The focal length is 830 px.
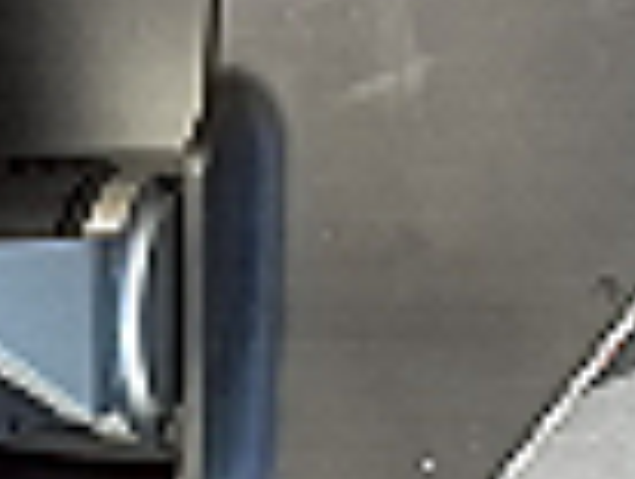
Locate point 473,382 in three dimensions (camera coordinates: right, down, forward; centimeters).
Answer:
(6.8, 6.4, 37.9)

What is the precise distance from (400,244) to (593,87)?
0.345 feet

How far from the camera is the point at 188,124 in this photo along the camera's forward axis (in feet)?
1.448

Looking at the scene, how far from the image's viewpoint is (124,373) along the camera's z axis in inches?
13.19

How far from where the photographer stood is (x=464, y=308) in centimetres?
38.3

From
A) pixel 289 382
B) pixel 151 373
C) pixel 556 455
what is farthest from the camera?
pixel 556 455

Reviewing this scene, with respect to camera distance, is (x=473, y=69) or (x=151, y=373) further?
(x=473, y=69)

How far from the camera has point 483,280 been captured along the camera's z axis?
383 mm

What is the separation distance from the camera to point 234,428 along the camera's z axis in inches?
15.07

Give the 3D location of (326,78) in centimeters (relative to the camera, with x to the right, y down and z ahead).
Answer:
(0.3, -7.5, 40.1)

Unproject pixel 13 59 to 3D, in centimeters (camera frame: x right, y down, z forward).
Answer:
(-17.6, -10.5, 46.9)

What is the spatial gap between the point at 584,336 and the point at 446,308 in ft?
0.190

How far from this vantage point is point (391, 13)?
40.1 cm

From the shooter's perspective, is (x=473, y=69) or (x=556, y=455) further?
(x=556, y=455)

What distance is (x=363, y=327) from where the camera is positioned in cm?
38.6

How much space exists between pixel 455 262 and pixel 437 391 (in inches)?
2.29

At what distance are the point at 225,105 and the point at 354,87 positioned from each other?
6.0 cm

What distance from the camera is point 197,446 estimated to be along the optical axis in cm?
37.0

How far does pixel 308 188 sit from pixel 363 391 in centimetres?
9.7

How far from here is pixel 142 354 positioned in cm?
33.8

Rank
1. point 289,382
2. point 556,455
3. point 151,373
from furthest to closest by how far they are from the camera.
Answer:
1. point 556,455
2. point 289,382
3. point 151,373

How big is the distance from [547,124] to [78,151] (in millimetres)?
240

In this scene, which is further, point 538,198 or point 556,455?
point 556,455
